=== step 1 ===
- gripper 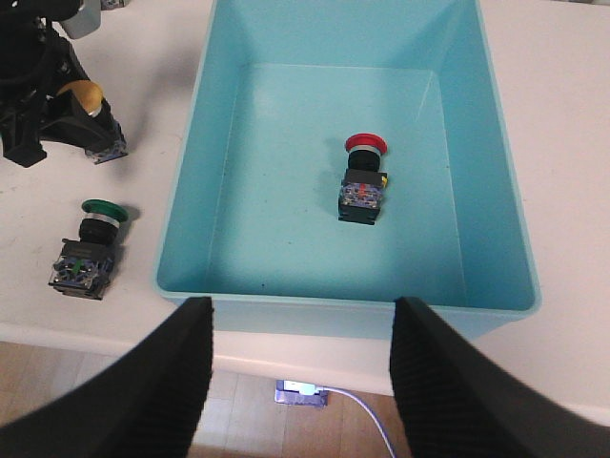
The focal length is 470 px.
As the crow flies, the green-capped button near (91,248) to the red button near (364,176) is 231mm.
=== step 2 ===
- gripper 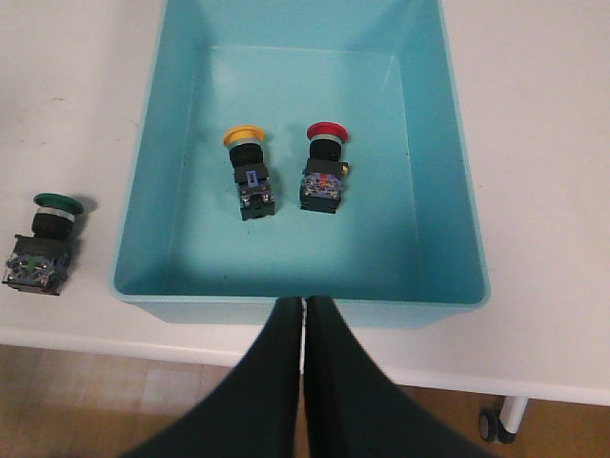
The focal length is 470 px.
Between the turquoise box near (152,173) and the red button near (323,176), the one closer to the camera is the turquoise box.
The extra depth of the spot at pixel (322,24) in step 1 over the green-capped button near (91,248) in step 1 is 92mm.
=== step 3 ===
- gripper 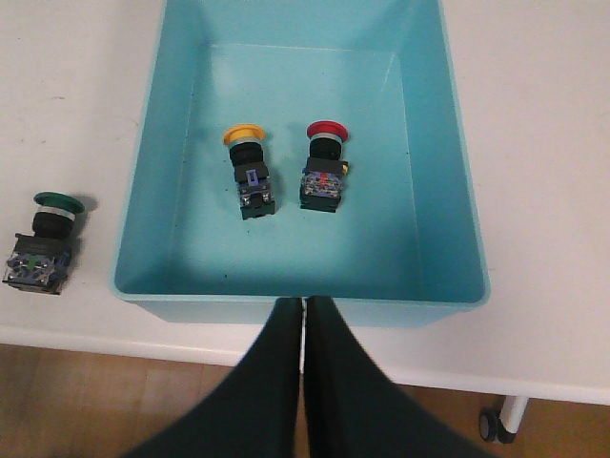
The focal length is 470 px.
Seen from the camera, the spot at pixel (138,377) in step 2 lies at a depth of 1105mm.
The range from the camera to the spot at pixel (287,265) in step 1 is 397mm.
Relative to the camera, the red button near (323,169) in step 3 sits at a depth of 404mm.
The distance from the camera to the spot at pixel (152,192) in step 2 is 347mm.
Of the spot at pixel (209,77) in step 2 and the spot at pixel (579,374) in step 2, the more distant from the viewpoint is the spot at pixel (209,77) in step 2.
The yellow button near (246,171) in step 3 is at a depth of 389mm.
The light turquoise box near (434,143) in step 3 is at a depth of 392mm.
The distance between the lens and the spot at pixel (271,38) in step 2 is 488mm.
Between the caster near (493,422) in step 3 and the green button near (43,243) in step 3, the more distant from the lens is the caster.
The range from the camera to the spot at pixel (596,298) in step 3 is 409mm.
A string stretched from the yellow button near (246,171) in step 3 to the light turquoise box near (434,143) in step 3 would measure 158mm.
